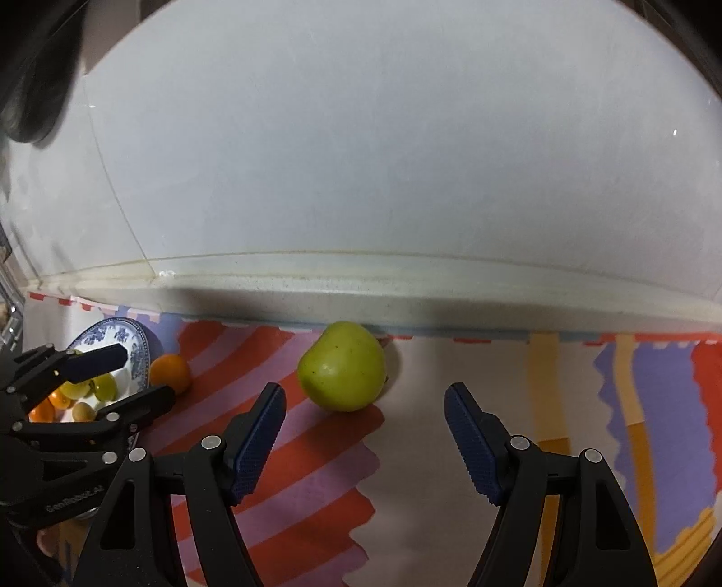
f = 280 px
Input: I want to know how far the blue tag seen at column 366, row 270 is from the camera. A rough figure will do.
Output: Not in this picture.
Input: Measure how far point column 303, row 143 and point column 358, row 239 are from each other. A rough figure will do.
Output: Around 6 centimeters.
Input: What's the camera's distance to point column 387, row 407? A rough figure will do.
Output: Around 16 centimeters.
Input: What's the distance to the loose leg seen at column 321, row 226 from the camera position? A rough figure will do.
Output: No loose leg visible.
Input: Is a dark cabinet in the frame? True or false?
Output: False.
